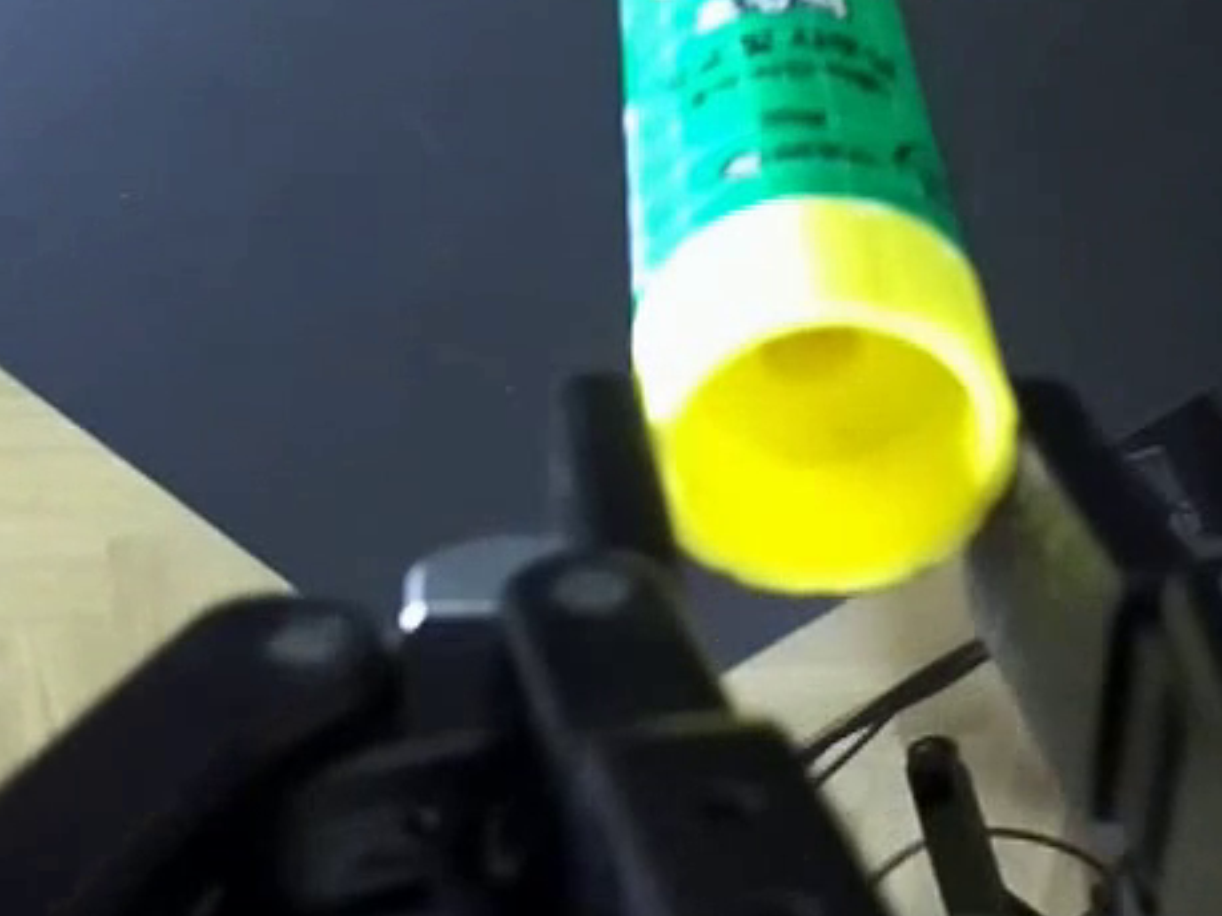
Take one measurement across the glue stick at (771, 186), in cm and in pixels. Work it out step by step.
True size: about 2.7 cm
Edge pixels: (628, 226), (934, 142)
Size in pixels = sqrt((934 - 628)^2 + (226 - 142)^2) = 317 px
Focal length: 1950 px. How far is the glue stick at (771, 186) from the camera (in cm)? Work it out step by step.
Distance from the camera = focal length * true size / size in pixels = 1950 * 2.7 / 317 = 16.6 cm
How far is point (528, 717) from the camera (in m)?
0.12
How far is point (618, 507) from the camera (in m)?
0.14
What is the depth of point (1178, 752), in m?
0.13
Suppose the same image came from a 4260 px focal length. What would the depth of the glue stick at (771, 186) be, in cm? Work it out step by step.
Distance from the camera = focal length * true size / size in pixels = 4260 * 2.7 / 317 = 36.3 cm
